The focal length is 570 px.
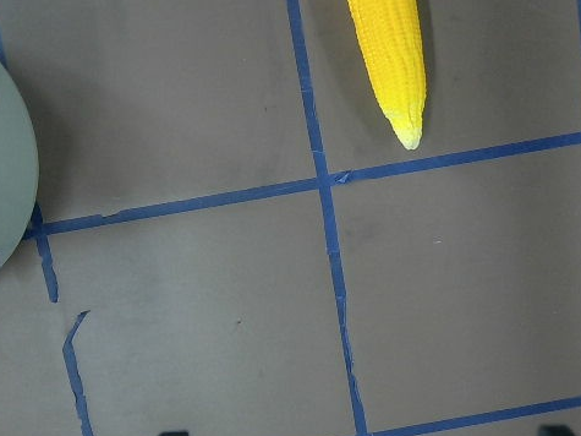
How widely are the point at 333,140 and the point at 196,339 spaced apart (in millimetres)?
211

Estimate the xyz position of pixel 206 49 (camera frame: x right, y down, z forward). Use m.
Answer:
(-0.068, -0.137, 0.471)

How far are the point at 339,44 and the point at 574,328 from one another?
1.066 feet

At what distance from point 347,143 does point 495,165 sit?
129 millimetres

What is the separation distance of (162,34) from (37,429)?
1.186ft

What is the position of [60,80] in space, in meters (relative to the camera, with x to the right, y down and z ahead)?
(-0.187, -0.112, 0.475)

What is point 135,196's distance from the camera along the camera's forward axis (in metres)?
0.486

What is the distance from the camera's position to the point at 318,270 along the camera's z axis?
1.617 feet

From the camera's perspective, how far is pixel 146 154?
482 millimetres

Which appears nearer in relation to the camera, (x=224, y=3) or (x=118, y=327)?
(x=224, y=3)

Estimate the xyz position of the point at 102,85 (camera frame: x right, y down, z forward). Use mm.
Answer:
(-153, -108, 475)

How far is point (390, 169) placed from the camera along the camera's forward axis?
1.580ft

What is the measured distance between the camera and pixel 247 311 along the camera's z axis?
1.634 feet

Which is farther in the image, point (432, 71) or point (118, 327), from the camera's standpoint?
point (118, 327)

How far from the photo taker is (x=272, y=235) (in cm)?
49.0

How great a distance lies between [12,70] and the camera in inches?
18.67

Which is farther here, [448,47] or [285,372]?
[285,372]

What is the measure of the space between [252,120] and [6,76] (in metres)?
0.185

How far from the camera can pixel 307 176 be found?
1.585 ft

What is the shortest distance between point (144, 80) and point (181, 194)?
9.7 cm

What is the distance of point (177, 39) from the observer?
0.470 m
